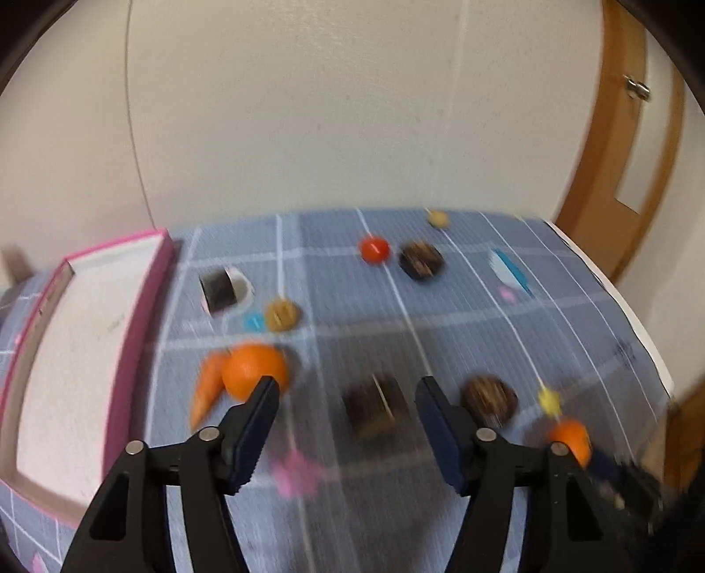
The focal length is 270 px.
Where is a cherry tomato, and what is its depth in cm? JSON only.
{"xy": [373, 247], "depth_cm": 25.8}
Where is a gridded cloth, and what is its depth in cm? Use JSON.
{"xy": [383, 510], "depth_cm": 12.1}
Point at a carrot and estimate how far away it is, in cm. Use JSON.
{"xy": [209, 386], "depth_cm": 15.1}
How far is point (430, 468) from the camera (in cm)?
14.0
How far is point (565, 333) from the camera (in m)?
0.226
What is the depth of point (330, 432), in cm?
15.3
